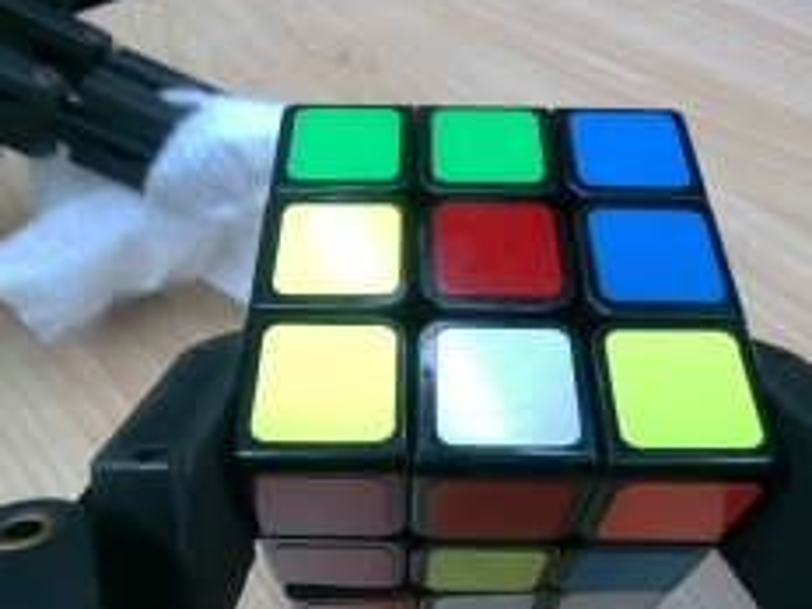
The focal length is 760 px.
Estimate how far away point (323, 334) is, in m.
0.074
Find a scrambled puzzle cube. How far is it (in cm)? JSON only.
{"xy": [505, 442], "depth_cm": 6.8}
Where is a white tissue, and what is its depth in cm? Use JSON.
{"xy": [113, 239], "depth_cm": 19.5}
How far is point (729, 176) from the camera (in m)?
0.273
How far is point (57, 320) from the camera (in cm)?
20.5
